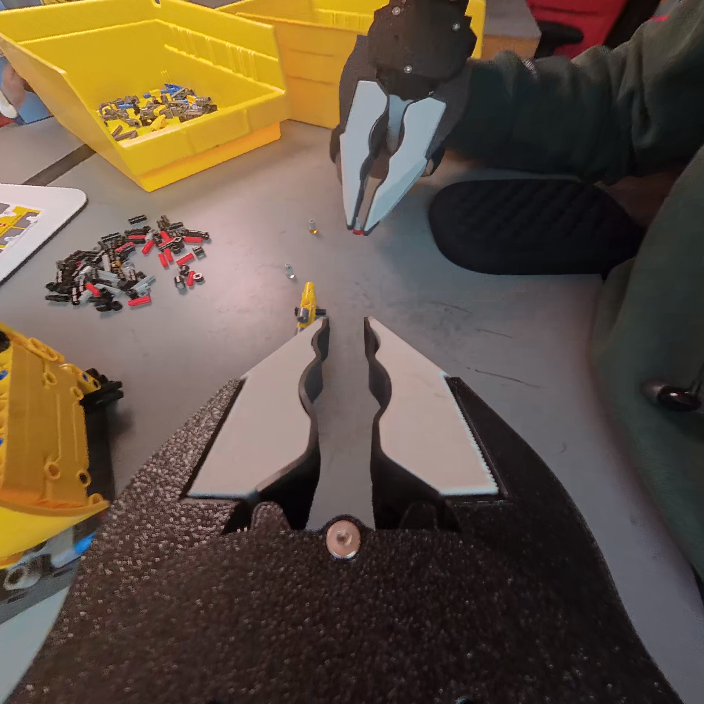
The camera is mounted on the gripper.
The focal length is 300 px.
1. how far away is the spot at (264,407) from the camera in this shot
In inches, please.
3.3 in
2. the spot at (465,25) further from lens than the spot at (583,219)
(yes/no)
no
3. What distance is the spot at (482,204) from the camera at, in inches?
11.1 in
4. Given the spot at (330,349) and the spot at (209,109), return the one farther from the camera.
the spot at (209,109)
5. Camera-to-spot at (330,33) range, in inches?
12.8 in
